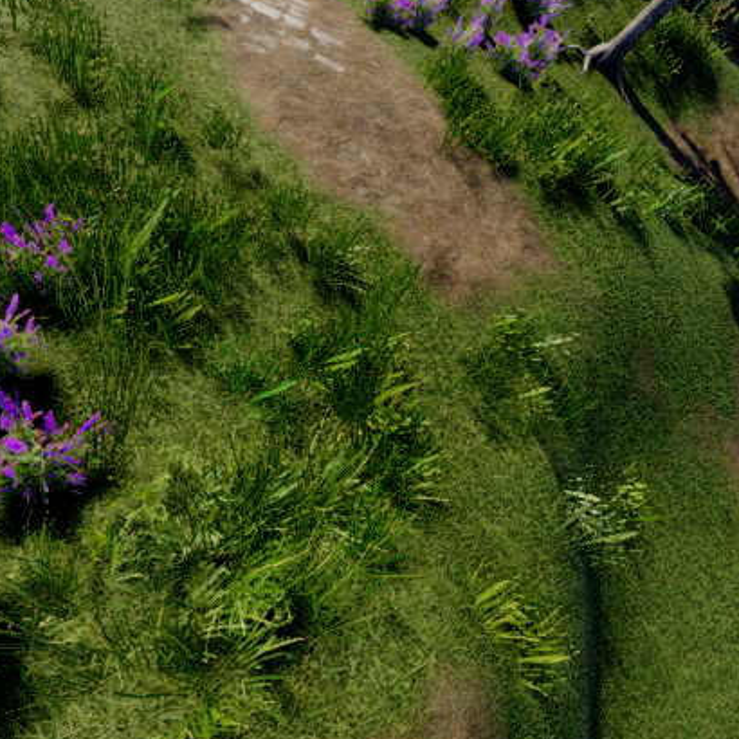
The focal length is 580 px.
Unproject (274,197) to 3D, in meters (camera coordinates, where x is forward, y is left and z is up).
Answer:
(4.54, 0.76, 1.34)

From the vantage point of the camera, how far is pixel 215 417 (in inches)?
146

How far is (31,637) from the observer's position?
273cm

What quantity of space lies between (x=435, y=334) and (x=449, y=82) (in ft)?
11.3

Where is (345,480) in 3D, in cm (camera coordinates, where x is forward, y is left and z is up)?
(335, 15, -66)

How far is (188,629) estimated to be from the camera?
2.86 meters

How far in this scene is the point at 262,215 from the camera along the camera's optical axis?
466 centimetres

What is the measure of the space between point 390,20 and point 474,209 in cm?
306

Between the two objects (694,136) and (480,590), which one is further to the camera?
(694,136)

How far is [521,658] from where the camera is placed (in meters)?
3.88

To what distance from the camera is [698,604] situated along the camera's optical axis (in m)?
6.56

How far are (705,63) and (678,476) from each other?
8.10 meters

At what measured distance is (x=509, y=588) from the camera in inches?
154

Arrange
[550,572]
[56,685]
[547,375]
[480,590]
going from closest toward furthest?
1. [56,685]
2. [480,590]
3. [550,572]
4. [547,375]

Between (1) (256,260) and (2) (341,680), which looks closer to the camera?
(2) (341,680)

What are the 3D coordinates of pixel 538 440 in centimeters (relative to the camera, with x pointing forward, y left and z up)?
(500, -142, -62)

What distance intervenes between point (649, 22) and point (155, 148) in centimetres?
843

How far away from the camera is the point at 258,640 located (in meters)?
2.93

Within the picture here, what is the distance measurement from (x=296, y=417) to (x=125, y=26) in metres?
4.11

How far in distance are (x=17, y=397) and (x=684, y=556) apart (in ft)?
22.7

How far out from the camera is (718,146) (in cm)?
1078

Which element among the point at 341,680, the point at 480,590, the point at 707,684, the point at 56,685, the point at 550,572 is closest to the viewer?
the point at 56,685

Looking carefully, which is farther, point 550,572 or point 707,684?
point 707,684
